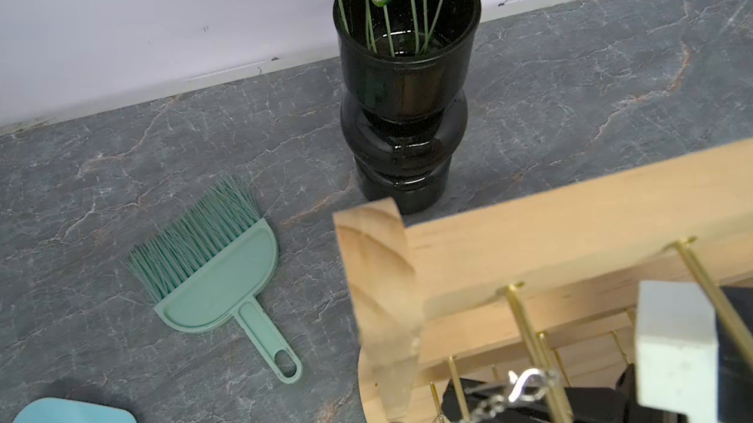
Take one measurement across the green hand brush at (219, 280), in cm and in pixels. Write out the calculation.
Physical span ≈ 17.7 cm
Opposite edges: (181, 216), (278, 377)
Span in pixels = √((278 − 181)² + (377 − 216)²) = 188 px
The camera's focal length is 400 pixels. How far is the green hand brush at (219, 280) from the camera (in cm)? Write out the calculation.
Distance from the camera = focal length × physical span / span in pixels = 400 × 17.7 / 188 = 37.7 cm
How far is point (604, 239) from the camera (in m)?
0.08
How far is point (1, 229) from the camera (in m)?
0.41
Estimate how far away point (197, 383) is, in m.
0.34
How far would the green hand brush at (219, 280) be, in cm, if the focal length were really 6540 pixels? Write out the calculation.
Distance from the camera = focal length × physical span / span in pixels = 6540 × 17.7 / 188 = 615.7 cm
